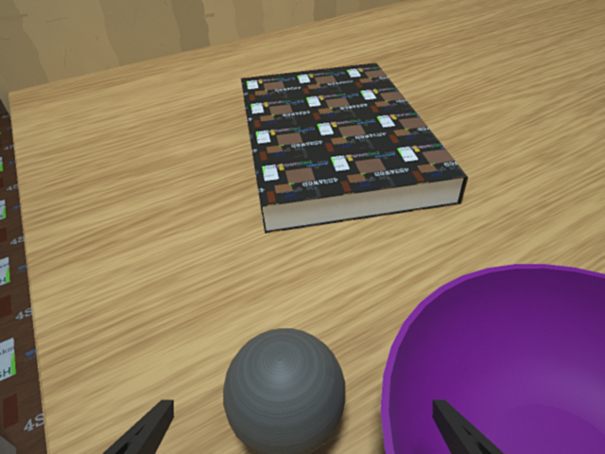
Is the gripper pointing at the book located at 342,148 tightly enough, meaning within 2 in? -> no
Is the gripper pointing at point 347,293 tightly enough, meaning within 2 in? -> yes
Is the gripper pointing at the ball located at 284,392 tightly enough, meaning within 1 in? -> yes
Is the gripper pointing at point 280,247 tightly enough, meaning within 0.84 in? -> no
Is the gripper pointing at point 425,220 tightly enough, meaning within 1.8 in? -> no
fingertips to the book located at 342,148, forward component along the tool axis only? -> 21.1 cm ahead.
